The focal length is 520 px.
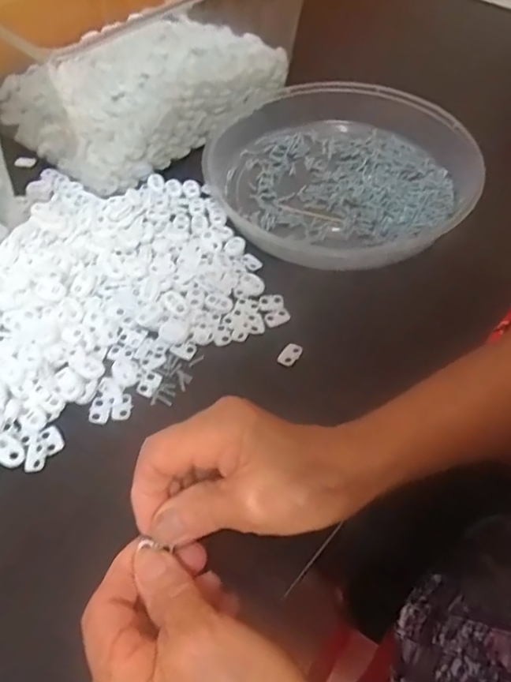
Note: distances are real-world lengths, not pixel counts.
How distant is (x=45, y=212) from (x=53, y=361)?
0.455 feet

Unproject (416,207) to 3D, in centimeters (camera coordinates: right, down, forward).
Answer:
(14.0, -11.6, 44.8)

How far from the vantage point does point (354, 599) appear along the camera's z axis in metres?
0.743

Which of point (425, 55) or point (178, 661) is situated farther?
point (425, 55)

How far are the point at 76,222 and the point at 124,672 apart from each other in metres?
0.336

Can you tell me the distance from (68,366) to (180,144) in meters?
0.256

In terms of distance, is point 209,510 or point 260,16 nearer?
point 209,510

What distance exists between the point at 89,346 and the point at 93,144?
19.1cm

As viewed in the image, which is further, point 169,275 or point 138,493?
point 169,275

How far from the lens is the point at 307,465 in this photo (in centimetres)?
23.5

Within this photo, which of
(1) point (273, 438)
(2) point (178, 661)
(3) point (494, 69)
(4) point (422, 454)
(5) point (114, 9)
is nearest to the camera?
(2) point (178, 661)

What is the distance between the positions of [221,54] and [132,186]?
16.6cm

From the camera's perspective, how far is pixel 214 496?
0.239 metres

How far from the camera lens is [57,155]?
0.498 meters

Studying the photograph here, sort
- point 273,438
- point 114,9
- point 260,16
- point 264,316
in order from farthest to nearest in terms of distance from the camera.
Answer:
point 114,9 → point 260,16 → point 264,316 → point 273,438

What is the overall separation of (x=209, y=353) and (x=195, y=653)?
8.05 inches

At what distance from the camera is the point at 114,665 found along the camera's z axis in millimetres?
201

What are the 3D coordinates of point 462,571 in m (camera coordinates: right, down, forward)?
(0.149, 0.167, 0.373)

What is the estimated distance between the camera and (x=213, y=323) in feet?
1.267

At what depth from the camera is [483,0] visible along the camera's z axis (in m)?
0.703

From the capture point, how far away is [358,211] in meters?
0.451

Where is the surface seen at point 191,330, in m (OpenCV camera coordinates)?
(-0.047, -0.008, 0.381)

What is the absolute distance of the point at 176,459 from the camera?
23.9 centimetres
